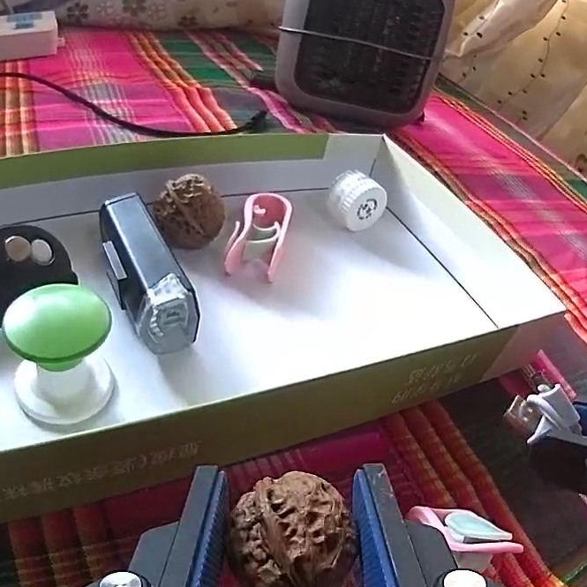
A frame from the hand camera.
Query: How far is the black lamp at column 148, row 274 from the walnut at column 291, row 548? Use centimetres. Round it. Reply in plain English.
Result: Close to 11 cm.
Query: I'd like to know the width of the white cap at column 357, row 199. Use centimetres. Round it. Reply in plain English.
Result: About 3 cm.
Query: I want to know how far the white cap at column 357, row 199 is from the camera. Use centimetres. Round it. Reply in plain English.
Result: Maybe 25 cm.
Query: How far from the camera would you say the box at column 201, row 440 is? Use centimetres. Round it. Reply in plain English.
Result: 15 cm from the camera.
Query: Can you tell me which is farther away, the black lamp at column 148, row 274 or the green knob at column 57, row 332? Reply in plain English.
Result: The black lamp is the more distant one.
